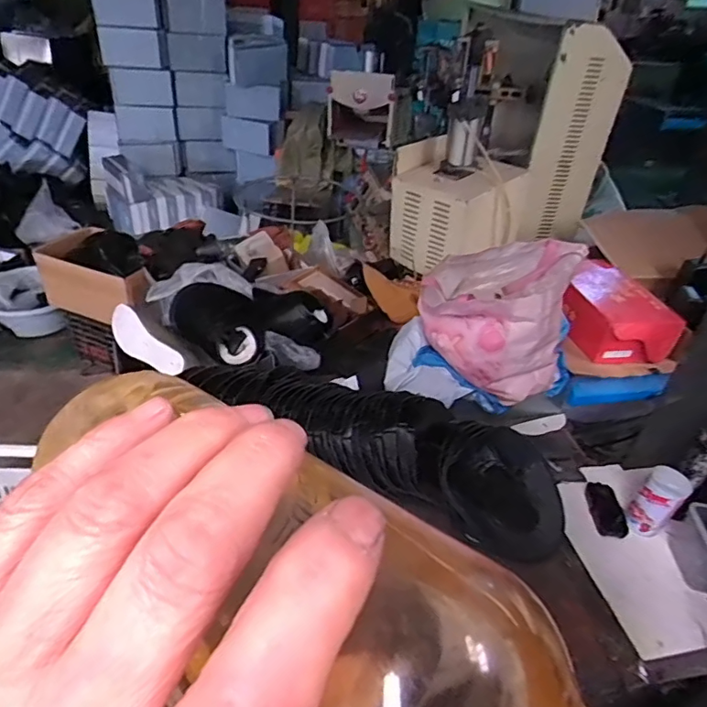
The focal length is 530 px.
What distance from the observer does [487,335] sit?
3.445ft

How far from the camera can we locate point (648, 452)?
3.814 feet

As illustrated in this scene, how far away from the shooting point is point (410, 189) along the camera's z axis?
4.594 feet

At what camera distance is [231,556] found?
10.0cm

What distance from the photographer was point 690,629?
0.829 meters

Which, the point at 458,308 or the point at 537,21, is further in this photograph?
the point at 537,21

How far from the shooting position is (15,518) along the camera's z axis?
11.9 cm

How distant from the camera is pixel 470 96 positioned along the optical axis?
141.0 centimetres

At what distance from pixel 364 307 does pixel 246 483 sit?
4.517ft

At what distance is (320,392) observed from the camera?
986mm

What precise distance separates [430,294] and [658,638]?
2.240 feet

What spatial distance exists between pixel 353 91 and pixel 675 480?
2308mm

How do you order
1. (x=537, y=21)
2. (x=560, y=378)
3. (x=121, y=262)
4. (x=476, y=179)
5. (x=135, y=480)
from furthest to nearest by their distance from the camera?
(x=121, y=262) → (x=537, y=21) → (x=476, y=179) → (x=560, y=378) → (x=135, y=480)

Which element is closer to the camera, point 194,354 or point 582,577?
point 582,577

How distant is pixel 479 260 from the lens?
3.720 feet

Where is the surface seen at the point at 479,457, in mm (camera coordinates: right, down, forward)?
(240, 198, 1003)

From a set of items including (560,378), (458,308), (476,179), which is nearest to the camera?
(458,308)

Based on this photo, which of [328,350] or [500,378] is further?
[328,350]

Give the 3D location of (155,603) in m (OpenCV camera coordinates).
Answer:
(-0.035, 0.045, 0.094)

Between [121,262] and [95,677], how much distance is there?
7.460 feet

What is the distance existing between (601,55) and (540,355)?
149.8 centimetres

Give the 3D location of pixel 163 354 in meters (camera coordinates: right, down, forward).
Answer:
(-0.380, 0.003, 1.055)
